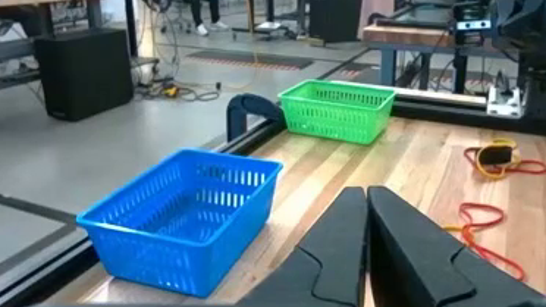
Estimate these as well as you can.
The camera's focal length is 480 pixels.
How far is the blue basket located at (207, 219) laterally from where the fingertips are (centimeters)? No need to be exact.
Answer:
13 to the left
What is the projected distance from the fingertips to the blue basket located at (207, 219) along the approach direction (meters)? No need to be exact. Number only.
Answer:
0.31
